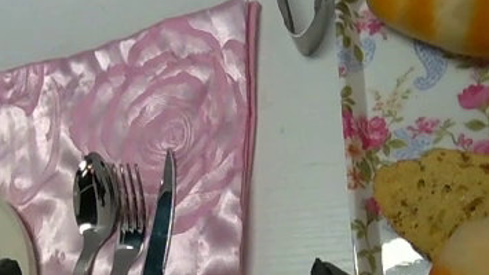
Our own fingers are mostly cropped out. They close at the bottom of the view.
lateral correction for the bread slice located at (x=442, y=190) - Right 12 cm
remaining end effector advance to the bread slice located at (x=442, y=190) - 8 cm
